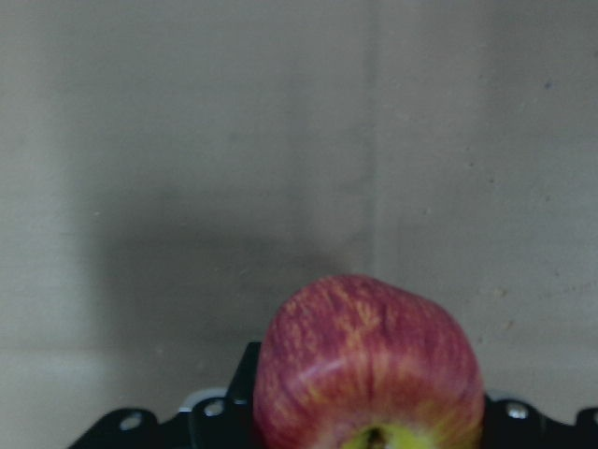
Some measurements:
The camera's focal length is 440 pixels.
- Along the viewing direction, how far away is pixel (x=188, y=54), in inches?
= 6.0
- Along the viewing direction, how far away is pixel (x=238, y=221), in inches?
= 6.6
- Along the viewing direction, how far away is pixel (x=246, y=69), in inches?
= 6.1
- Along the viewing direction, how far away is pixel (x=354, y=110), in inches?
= 6.1
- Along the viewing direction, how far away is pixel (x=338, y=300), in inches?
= 4.5
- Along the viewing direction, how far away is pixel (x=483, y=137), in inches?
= 6.2
